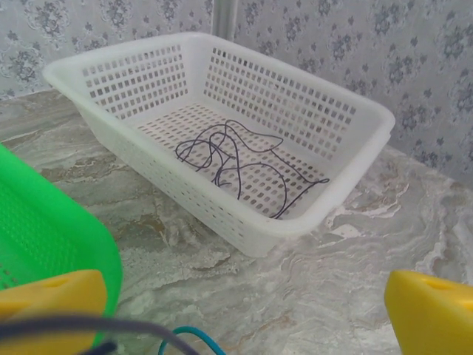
[request] In a right-to-left scan of the image, is the white basket at (146,94) met before or after the midpoint?
[reply] after
[request] Which side of the green plastic basket at (52,237) would you tap to send it toward the middle of the picture, right or left?
[reply] left
